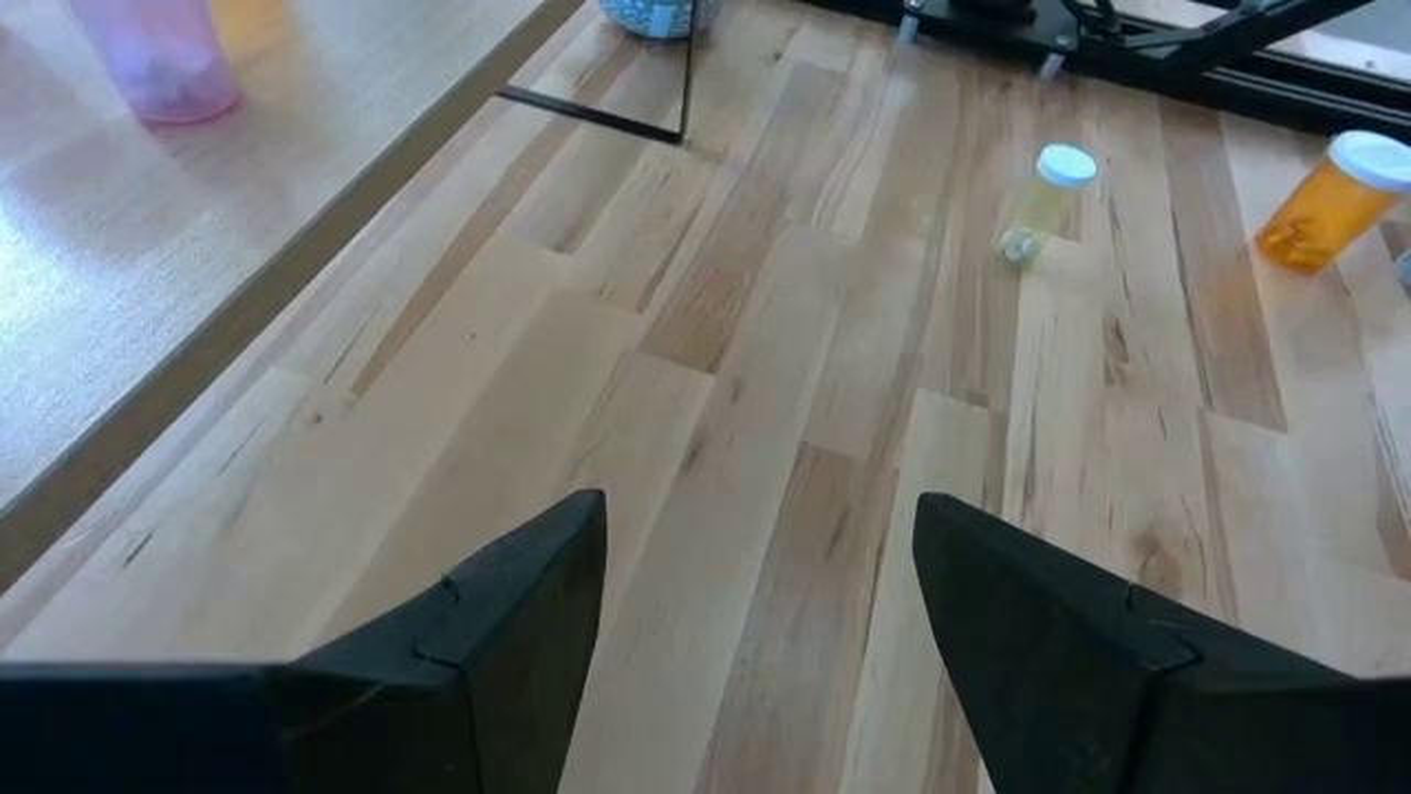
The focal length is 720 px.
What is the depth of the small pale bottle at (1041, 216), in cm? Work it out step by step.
Real size ≈ 6.4 cm
Edges: (1017, 265), (1075, 148)
Apparent size = √((1075 - 1017)² + (265 - 148)²) = 131 px
Depth = focal length · real size / apparent size = 720 · 6.4 / 131 = 35.2 cm
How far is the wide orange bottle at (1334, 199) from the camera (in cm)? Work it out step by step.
Real size ≈ 4.2 cm
Edges: (1309, 174), (1365, 230)
Apparent size = √((1365 - 1309)² + (230 - 174)²) = 79 px
Depth = focal length · real size / apparent size = 720 · 4.2 / 79 = 38.3 cm
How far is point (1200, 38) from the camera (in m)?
0.49
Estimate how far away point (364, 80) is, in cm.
18.0
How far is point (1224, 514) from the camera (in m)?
0.30
